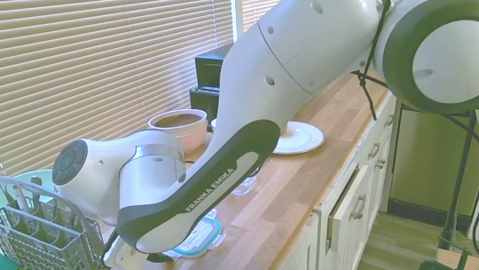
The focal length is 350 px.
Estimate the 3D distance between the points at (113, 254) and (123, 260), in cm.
2.2
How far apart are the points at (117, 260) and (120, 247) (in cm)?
2.2
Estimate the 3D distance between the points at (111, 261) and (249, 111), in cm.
38.6
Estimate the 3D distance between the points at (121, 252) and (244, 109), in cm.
36.3
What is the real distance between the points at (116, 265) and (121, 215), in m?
0.186
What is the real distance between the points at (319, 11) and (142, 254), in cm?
50.7
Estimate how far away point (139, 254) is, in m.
0.628
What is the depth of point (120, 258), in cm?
58.8
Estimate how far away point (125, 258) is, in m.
0.599
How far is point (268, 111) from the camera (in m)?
0.384
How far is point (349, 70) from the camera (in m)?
0.385
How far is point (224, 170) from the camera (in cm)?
39.7
